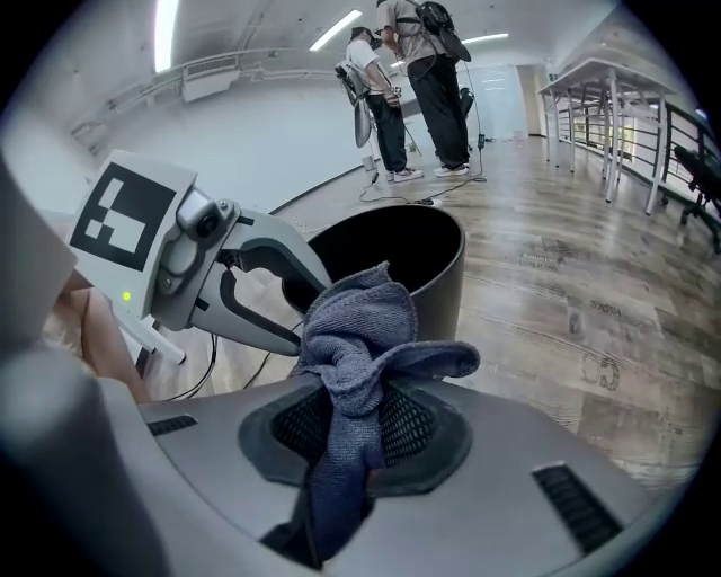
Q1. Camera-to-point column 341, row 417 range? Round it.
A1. Roughly 3 inches from the viewpoint.

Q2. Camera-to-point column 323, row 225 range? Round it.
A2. Roughly 47 inches from the viewpoint.

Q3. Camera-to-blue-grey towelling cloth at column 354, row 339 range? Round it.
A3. Roughly 4 inches from the viewpoint.

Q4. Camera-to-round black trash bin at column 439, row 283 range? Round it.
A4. Roughly 5 inches from the viewpoint.

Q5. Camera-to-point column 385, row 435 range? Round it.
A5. Roughly 3 inches from the viewpoint.

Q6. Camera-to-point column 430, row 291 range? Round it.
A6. Roughly 5 inches from the viewpoint.

